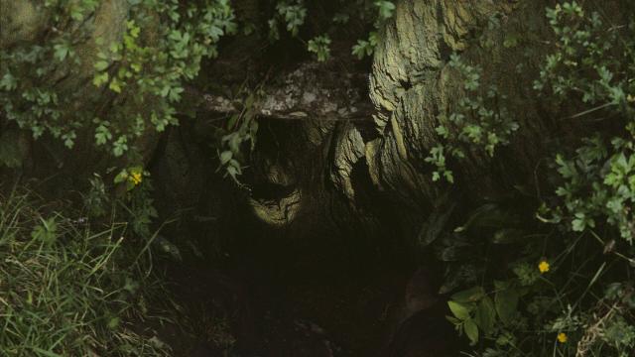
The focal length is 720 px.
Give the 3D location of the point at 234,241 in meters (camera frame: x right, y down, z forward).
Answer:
(-0.64, 0.49, 5.57)

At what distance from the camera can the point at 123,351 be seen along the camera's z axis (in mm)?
3367

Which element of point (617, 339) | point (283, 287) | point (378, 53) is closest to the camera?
point (617, 339)

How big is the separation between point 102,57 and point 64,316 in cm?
115

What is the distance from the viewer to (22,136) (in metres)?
3.15

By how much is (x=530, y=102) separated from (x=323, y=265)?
2.88 m

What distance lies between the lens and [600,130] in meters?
2.99

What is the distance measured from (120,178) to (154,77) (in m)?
0.68

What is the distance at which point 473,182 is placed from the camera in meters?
3.54

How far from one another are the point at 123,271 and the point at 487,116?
188cm

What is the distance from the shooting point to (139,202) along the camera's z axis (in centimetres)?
372

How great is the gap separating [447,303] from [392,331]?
0.88 m

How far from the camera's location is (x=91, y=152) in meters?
3.41

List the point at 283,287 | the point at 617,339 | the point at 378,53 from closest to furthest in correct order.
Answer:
the point at 617,339 < the point at 378,53 < the point at 283,287

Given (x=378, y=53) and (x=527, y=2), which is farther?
(x=378, y=53)

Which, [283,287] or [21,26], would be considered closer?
[21,26]

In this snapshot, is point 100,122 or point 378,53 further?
point 378,53

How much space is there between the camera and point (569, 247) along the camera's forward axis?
3008 millimetres

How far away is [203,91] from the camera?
381 cm

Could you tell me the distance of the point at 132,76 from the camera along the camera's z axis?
3156 mm

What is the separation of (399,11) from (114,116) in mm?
1532

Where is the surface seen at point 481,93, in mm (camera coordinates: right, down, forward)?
(761, -393, 3328)

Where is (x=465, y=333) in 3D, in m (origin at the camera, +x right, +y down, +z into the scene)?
(0.74, 0.78, 3.59)
